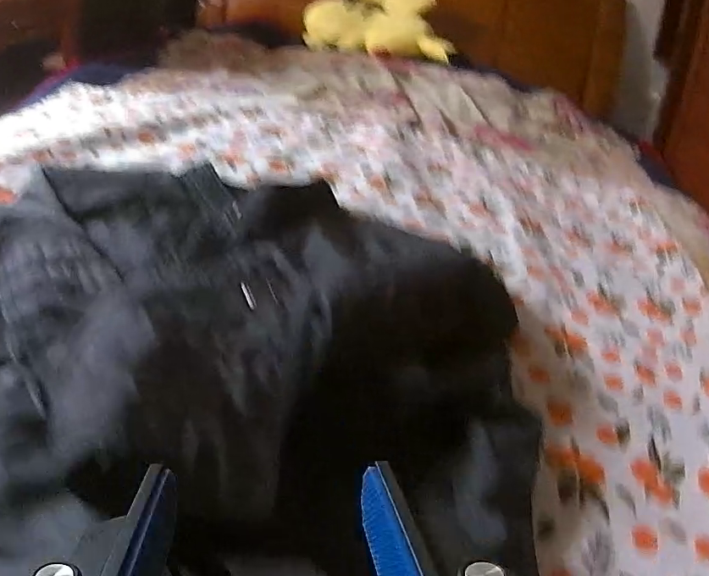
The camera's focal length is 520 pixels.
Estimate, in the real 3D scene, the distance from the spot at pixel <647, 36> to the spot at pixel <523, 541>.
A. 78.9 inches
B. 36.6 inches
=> A.
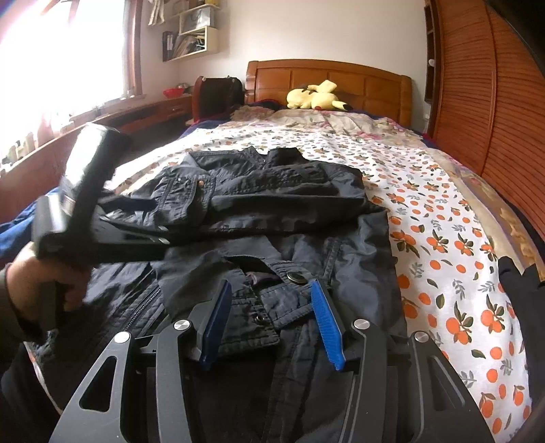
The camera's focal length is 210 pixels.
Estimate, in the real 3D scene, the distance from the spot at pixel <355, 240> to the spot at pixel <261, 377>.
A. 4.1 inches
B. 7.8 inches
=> B.
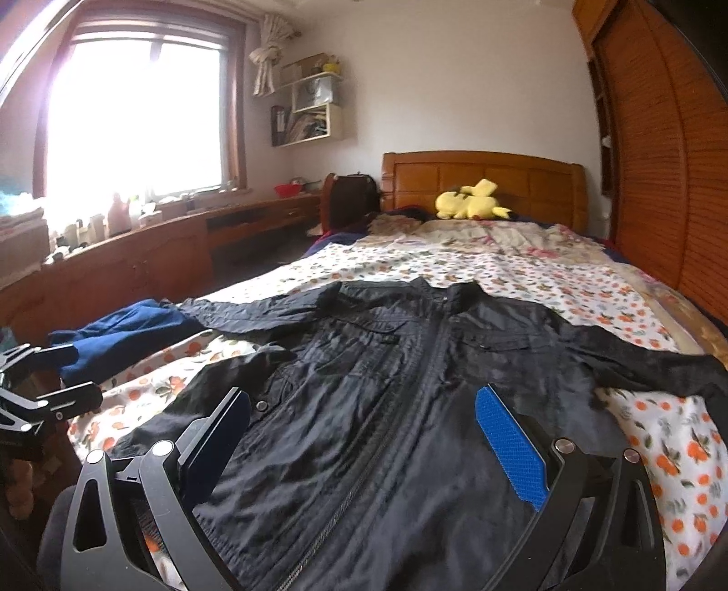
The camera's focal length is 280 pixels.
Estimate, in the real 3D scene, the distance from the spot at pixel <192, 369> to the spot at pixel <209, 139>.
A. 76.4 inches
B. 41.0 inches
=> A.
